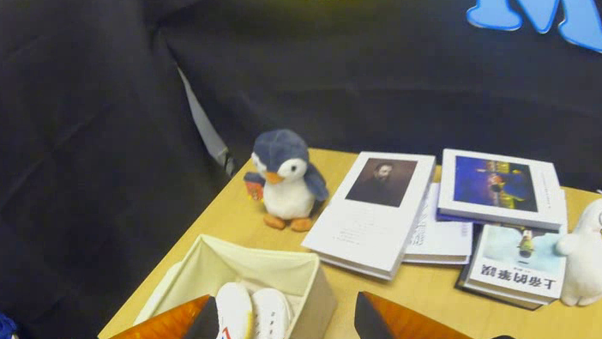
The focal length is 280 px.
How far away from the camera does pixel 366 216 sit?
0.44 meters

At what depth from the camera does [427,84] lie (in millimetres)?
539

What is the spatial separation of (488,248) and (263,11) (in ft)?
2.38

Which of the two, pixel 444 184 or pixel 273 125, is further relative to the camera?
pixel 273 125

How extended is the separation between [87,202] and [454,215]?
3.089ft

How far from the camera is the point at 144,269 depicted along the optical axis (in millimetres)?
866

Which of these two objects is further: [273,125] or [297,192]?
[273,125]

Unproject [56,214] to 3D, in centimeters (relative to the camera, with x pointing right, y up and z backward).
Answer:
(-72.1, -13.3, -58.8)

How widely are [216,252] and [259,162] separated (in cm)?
18.5

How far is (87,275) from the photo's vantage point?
672 mm

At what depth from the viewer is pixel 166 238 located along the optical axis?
0.94m

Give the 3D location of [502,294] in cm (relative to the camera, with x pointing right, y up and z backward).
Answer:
(29.6, -19.8, -29.0)

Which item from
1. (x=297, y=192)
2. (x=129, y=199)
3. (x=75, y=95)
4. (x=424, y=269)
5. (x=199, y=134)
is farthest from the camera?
(x=199, y=134)

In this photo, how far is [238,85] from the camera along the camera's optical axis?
812mm

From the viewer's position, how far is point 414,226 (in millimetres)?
407

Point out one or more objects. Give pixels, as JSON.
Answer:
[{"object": "open storage box", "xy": [298, 299]}]

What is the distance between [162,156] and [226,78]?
14.84 inches

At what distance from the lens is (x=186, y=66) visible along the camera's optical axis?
0.85 metres
